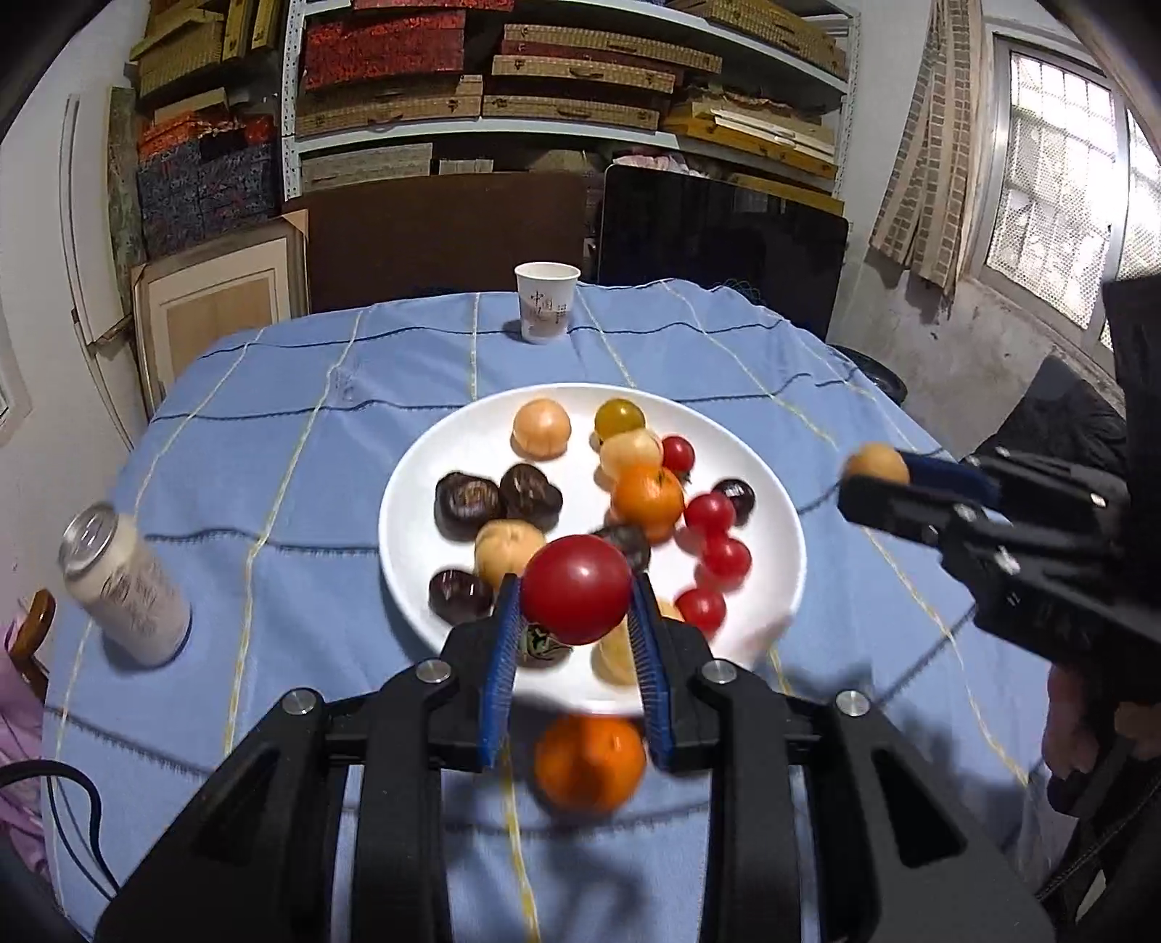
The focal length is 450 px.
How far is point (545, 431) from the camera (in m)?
0.316
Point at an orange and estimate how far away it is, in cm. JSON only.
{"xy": [590, 761], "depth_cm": 14.9}
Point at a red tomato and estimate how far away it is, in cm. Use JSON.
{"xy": [578, 581], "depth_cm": 10.8}
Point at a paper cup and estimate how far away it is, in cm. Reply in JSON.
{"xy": [546, 286], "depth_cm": 44.2}
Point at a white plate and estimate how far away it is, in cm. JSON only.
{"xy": [469, 440], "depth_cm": 31.1}
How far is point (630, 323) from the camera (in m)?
0.563
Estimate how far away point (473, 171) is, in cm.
105.8
